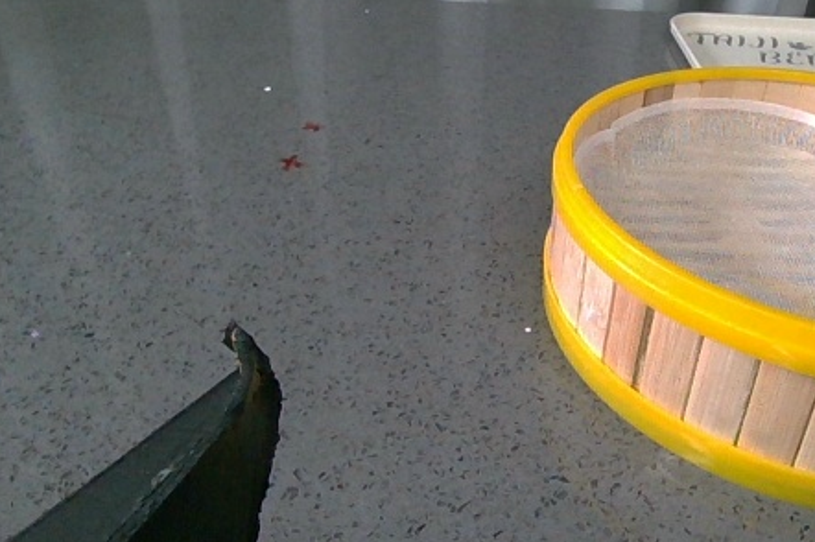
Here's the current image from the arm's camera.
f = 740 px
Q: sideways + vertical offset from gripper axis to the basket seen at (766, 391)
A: Right 7 cm, down 8 cm
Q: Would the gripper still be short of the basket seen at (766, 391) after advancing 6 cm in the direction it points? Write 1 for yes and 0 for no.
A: 1
